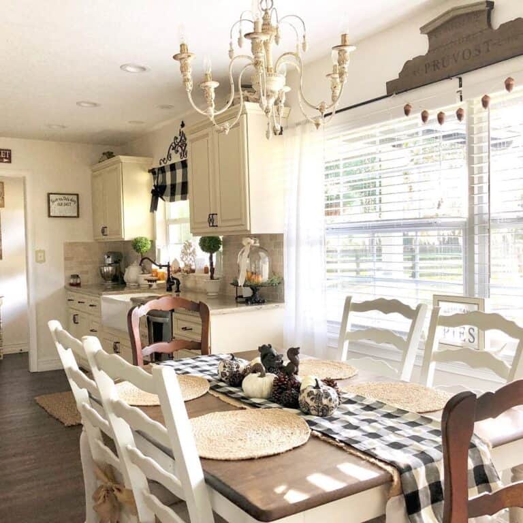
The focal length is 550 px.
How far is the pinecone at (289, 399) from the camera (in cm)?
172.1
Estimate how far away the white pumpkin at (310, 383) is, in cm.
170.0
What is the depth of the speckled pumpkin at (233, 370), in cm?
203.1
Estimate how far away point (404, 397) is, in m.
1.828
